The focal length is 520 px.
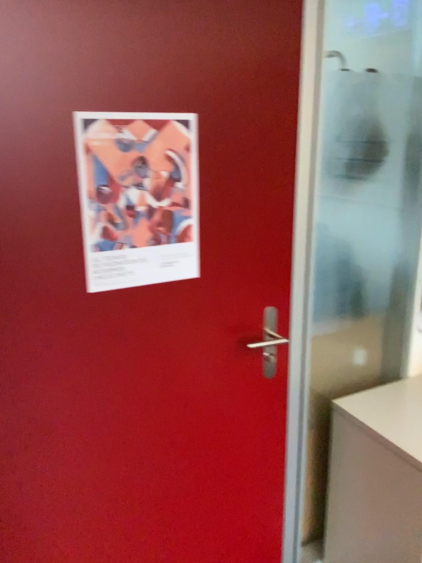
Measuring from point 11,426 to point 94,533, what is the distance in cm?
42

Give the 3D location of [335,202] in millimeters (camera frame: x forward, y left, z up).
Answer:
(2867, -694, 442)

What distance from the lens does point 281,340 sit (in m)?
1.55

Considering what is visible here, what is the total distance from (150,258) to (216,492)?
2.55 feet

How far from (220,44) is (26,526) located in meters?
1.30

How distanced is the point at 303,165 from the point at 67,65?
0.67m

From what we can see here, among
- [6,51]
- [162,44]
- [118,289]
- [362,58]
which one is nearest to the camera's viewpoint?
[6,51]

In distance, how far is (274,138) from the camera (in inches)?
53.8

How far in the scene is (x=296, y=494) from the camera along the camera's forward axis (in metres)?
1.73

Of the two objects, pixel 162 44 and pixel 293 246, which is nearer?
pixel 162 44

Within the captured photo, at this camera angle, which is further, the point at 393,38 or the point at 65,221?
the point at 393,38

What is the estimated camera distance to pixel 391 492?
5.11 ft

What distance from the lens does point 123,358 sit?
1.34 m

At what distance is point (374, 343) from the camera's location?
1.93 metres

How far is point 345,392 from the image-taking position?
193 centimetres

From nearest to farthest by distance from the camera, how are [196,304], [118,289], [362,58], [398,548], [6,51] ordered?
[6,51]
[118,289]
[196,304]
[398,548]
[362,58]

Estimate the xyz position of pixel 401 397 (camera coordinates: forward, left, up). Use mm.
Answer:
(1762, -647, -393)

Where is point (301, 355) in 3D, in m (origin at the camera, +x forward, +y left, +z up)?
(1.59, -0.28, -0.23)

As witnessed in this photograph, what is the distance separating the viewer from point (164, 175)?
4.12 feet

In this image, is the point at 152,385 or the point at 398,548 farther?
the point at 398,548

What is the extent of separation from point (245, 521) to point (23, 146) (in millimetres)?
1308

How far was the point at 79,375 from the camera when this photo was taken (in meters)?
1.30

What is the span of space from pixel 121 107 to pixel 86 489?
0.98 metres
